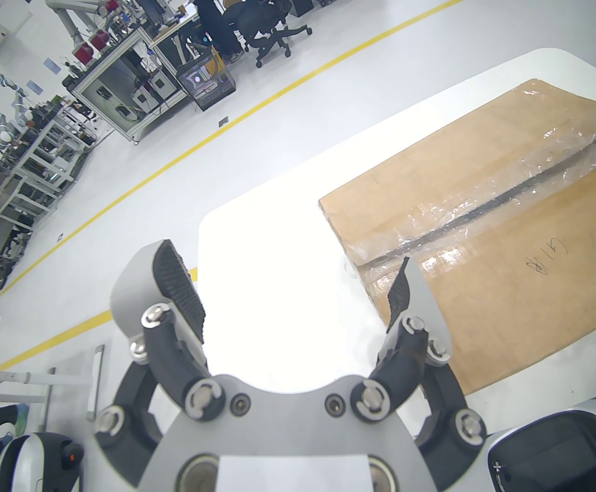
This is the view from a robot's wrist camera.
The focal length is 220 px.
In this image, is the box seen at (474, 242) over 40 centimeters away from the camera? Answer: No
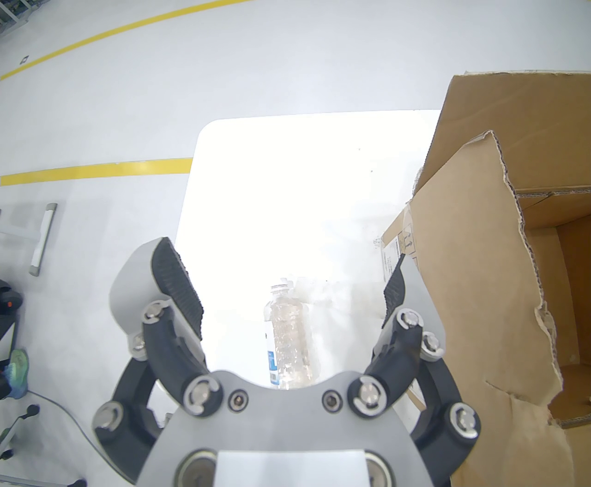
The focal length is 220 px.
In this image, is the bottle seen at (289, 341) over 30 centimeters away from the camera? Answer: Yes
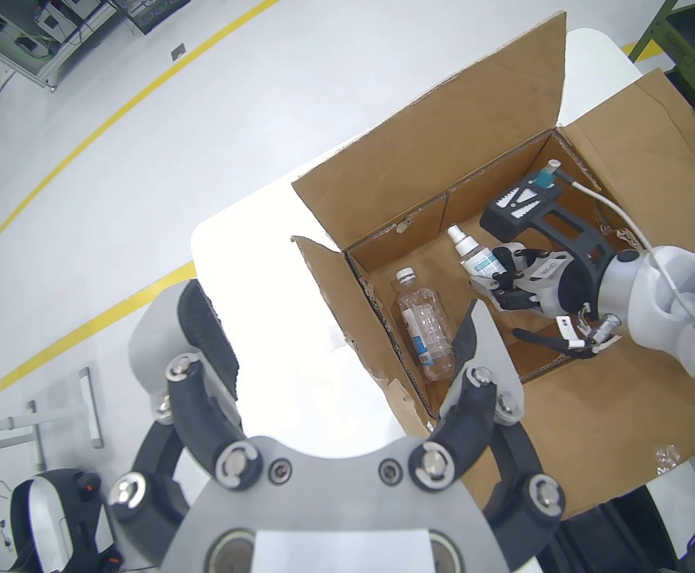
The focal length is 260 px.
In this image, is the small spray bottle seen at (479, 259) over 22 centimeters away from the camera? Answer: Yes
